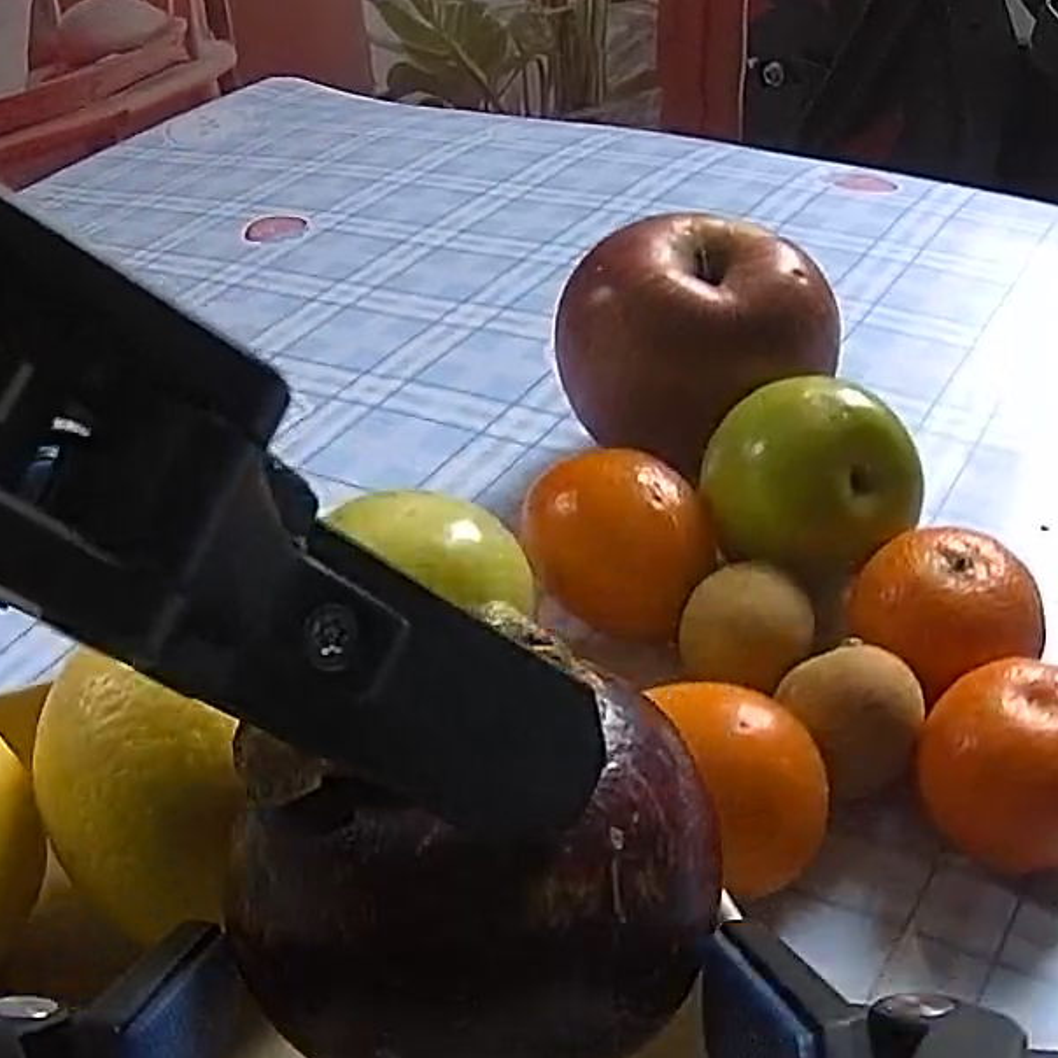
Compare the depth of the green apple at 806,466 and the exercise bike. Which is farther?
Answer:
The exercise bike
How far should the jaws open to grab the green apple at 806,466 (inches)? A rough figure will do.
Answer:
2 in
